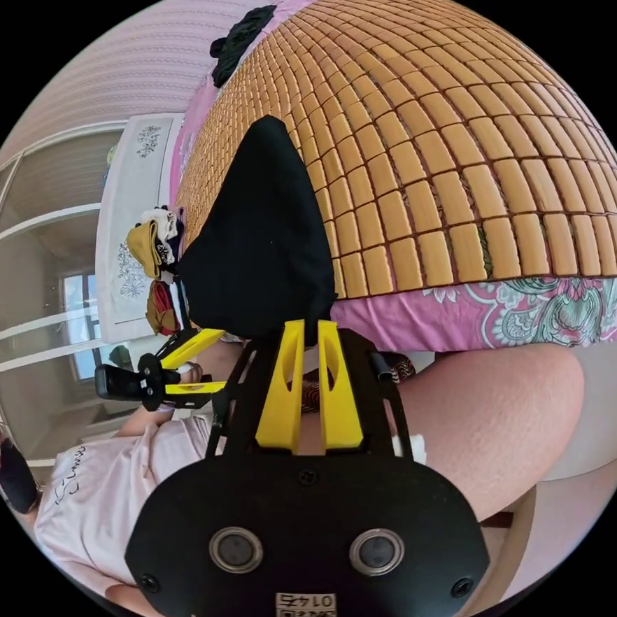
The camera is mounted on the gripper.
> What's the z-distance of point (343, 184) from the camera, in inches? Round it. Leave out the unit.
7
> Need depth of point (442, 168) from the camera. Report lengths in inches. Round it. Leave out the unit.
4
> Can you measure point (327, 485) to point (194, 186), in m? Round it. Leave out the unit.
0.97
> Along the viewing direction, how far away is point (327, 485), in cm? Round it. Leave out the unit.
4
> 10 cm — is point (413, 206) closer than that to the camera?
no
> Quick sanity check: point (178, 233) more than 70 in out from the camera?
no
